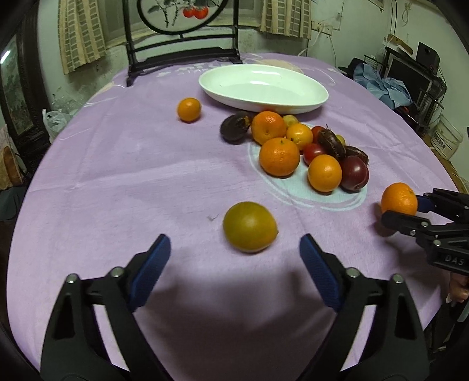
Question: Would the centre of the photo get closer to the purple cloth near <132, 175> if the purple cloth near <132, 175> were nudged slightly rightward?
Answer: yes

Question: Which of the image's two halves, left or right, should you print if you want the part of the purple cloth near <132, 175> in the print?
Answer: left

